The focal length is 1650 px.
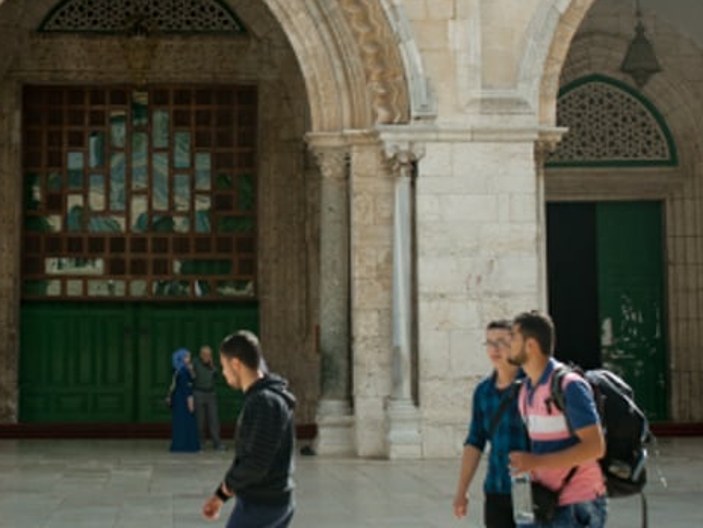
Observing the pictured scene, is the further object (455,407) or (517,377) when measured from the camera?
(455,407)

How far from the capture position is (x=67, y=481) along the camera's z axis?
41.1 ft

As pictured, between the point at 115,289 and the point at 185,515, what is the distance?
7.61 m

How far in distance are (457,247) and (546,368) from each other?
8.74 m

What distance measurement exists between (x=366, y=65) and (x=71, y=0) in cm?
475

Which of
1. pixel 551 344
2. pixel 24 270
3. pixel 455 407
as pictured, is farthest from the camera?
pixel 24 270

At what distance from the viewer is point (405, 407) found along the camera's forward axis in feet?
47.5

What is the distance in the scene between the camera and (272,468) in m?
5.77

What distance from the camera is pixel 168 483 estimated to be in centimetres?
1251

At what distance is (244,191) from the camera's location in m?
18.3

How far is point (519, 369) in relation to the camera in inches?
248

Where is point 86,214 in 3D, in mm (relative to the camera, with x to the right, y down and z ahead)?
(-2894, -536, 17975)

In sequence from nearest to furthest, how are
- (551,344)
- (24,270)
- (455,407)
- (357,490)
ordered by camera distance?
(551,344), (357,490), (455,407), (24,270)

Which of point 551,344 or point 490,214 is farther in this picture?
point 490,214

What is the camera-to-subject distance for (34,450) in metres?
15.4

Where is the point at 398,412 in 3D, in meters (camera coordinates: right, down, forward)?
(0.39, 1.26, 14.48)

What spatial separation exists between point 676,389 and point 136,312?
597 centimetres

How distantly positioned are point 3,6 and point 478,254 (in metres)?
6.43

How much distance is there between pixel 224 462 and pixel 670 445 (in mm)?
4745

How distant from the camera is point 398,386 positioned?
47.9ft

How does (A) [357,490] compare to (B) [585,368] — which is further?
(B) [585,368]

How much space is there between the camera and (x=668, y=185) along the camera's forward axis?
1901cm

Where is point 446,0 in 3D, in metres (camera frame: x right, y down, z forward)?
(0.84, -2.32, 14.66)
